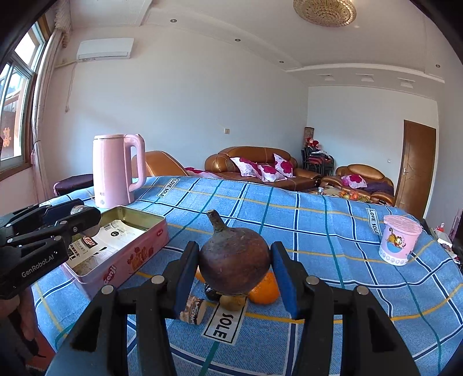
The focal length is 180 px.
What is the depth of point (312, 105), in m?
3.874
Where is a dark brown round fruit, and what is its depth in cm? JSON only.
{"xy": [234, 260], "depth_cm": 9.9}
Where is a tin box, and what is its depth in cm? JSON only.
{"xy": [130, 260], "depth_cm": 21.5}
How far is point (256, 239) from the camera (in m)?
0.110
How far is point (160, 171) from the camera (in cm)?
120.4
